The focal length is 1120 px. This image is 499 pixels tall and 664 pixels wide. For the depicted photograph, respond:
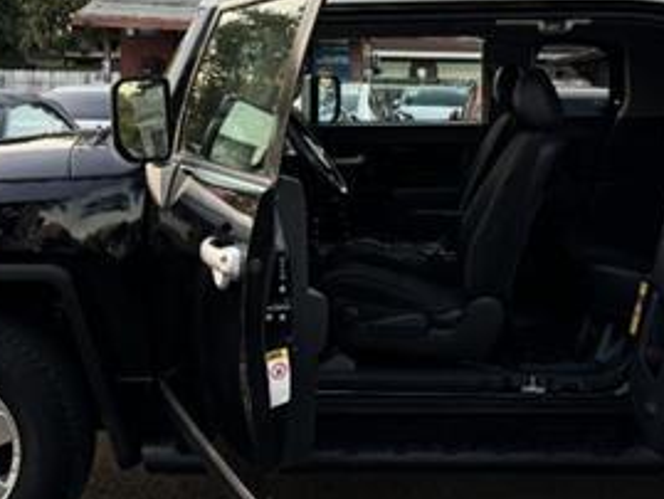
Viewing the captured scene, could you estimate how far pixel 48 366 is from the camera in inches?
141

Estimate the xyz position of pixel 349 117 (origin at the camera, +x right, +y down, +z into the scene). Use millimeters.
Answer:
(88, -656, 5541)

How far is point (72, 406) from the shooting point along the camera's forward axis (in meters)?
3.60

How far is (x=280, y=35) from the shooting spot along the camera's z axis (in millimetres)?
3297

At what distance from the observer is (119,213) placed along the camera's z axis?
3.62 meters

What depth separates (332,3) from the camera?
3622mm

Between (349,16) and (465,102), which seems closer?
(349,16)

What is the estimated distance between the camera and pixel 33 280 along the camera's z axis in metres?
3.58

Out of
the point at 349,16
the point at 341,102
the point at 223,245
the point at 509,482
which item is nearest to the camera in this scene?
the point at 223,245

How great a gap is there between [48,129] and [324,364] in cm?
516

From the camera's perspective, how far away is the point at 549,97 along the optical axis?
3919 millimetres

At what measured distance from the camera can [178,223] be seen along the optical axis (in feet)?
11.2

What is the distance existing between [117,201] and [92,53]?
4716 cm

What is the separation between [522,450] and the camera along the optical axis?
11.8 feet

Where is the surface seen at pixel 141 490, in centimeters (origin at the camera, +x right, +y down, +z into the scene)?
(-71, 90, 440)

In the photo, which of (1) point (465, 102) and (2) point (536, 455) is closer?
(2) point (536, 455)

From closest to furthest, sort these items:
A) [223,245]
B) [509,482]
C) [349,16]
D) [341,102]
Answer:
[223,245], [349,16], [509,482], [341,102]

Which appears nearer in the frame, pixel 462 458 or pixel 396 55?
pixel 462 458

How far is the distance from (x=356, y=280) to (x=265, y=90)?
1.07 metres

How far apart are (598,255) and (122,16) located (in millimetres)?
25364

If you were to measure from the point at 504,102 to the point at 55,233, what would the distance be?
6.60 feet

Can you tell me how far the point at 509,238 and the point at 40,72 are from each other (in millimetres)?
42009

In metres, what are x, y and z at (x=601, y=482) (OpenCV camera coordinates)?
(1.06, 0.91, 4.39)
